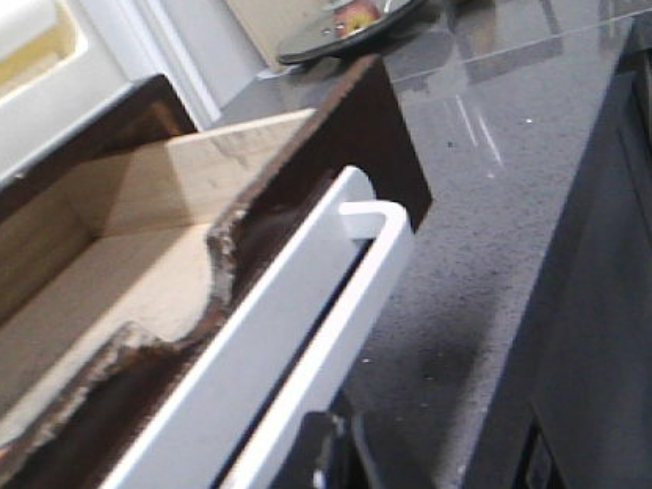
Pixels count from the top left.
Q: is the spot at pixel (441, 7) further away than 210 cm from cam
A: nope
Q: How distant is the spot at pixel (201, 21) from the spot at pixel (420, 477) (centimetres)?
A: Around 116.5 cm, point to point.
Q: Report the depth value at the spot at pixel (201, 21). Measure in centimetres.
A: That's 117.8 cm.
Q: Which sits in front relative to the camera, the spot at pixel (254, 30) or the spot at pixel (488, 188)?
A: The spot at pixel (488, 188) is nearer.
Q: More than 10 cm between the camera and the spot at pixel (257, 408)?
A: yep
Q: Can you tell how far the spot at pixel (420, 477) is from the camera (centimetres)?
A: I'd say 9.0 cm.
